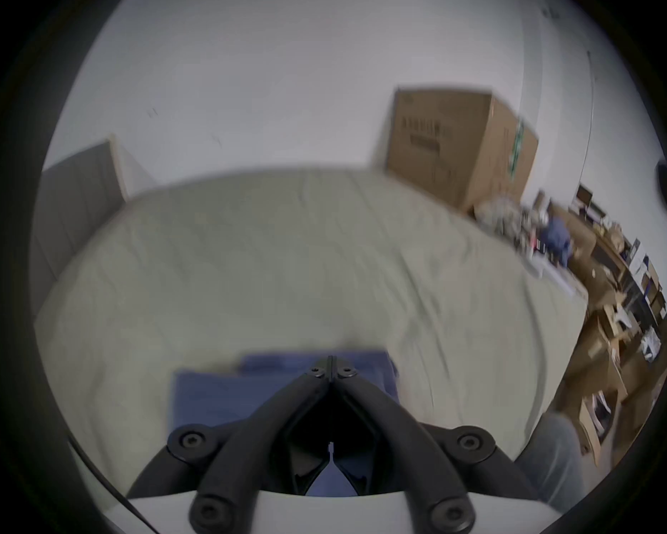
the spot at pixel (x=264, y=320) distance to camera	10in
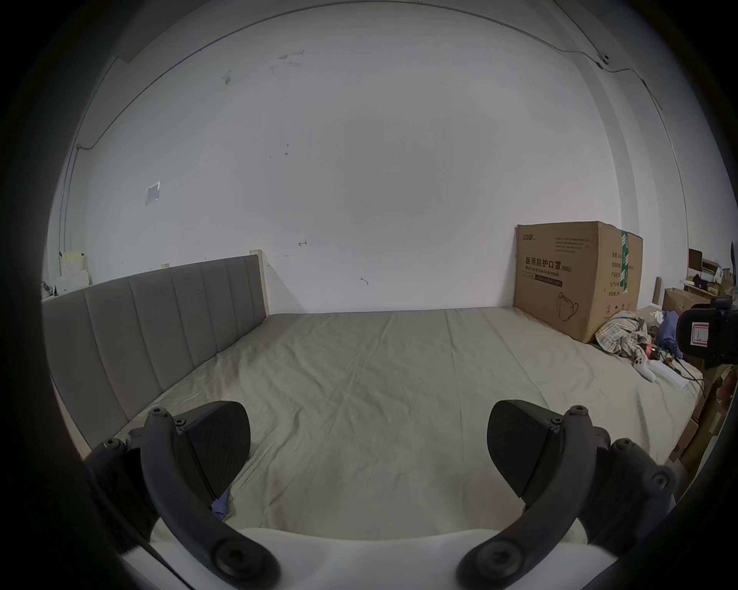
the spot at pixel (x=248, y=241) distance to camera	45in
